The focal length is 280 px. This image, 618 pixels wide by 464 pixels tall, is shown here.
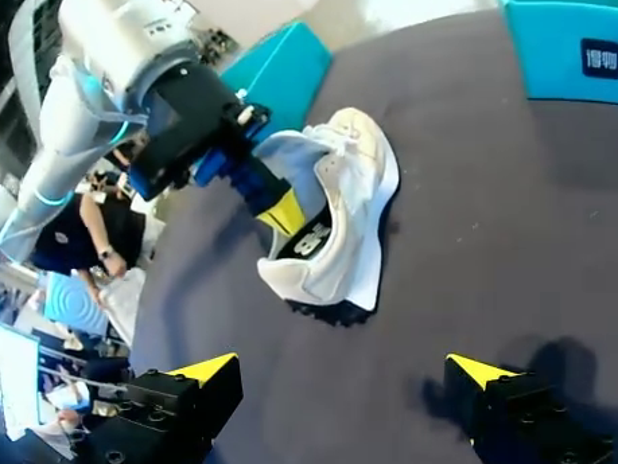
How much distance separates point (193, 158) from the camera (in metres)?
0.200

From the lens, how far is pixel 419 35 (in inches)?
17.89

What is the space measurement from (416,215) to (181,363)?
52.7 cm

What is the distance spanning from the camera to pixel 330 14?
3.408 metres

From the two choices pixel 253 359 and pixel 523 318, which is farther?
pixel 253 359

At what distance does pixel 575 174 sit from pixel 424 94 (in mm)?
254

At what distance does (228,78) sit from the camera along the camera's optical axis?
778 mm

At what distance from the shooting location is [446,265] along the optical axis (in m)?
0.255

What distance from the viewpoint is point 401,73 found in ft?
1.408

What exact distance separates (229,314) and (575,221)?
49.4cm

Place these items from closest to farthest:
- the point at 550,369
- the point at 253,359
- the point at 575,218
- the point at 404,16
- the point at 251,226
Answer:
1. the point at 550,369
2. the point at 575,218
3. the point at 253,359
4. the point at 251,226
5. the point at 404,16

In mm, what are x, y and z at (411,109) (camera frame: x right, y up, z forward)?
(146, 186, 376)

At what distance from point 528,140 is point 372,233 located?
0.219 metres

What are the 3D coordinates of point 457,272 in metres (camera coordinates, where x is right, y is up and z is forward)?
(0.143, -0.038, 0.245)

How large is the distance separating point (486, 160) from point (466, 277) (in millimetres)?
140

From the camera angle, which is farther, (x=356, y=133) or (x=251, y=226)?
(x=251, y=226)

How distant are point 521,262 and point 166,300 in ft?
2.441

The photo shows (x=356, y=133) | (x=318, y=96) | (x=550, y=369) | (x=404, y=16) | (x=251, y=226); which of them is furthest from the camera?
(x=404, y=16)

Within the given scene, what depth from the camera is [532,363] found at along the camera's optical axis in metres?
0.163

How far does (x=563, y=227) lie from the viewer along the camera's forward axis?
0.186 metres

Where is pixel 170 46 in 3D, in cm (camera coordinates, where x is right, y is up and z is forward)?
(-11.9, 15.4, 17.7)

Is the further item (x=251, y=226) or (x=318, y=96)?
(x=318, y=96)

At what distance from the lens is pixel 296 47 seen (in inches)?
20.91
